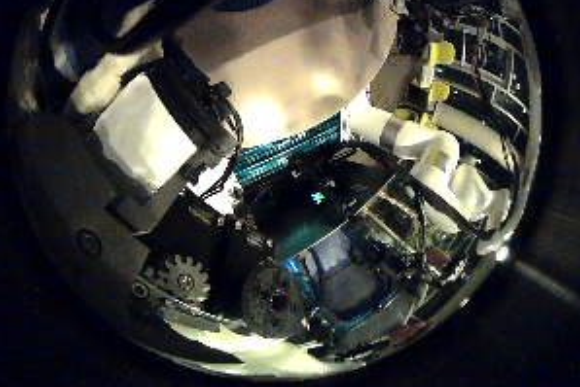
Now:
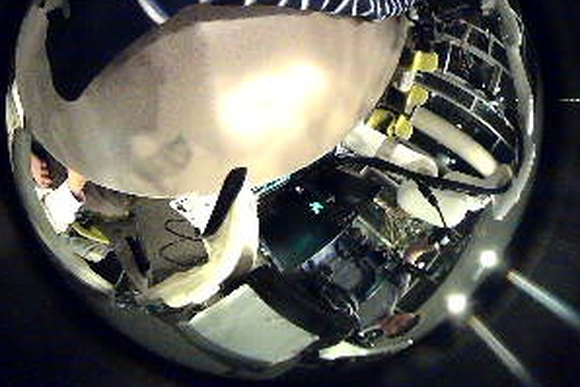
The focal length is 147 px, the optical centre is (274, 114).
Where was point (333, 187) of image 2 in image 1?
[336, 173]
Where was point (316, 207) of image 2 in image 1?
[318, 197]
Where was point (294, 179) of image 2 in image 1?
[293, 162]
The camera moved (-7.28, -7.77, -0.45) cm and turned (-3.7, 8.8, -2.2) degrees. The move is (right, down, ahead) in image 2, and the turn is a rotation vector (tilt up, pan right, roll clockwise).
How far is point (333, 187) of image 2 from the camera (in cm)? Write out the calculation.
Same point in image 1: (336, 173)
Lens distortion: too large to triangulate
Estimated depth ~ 43.9 cm
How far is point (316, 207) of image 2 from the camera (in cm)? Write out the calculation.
Same point in image 1: (318, 197)
Lens distortion: too large to triangulate
Estimated depth ~ 38.6 cm
